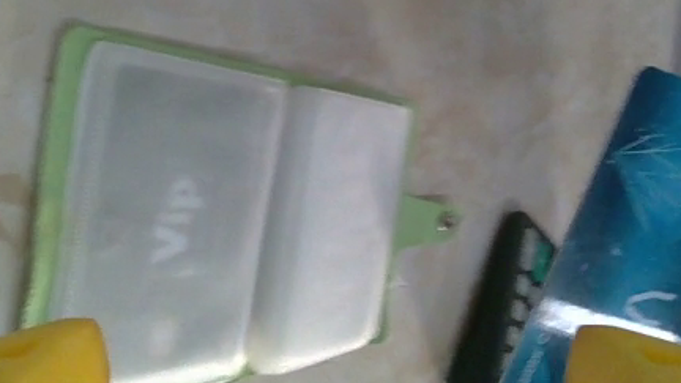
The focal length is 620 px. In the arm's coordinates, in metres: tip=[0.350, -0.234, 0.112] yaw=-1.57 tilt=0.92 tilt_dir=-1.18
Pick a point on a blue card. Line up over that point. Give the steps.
Blue card: at (658, 249)
Where the gripper would land: (44, 229)
Error right in the image ≈ 0.072 m
Error up in the image ≈ 0.003 m
Image right, in the arm's axes = (cos(yaw), sin(yaw)) = (cos(-1.57), sin(-1.57)) = (0.001, -1.000)
Image up, in the arm's axes = (-sin(yaw), cos(yaw)) = (1.000, 0.001)
Move = error right × image right + error up × image up = 0.072 × (0.001, -1.000) + 0.003 × (1.000, 0.001) = (0.003, -0.072) m
Target = tip + move = (0.350, -0.234) + (0.003, -0.072) = (0.353, -0.306) m
Distance to move = √(0.003² + (-0.072)²) = 0.072 m
Lined up before the move (within 0.02 m)? 0.072 ≥ 0.02, so no
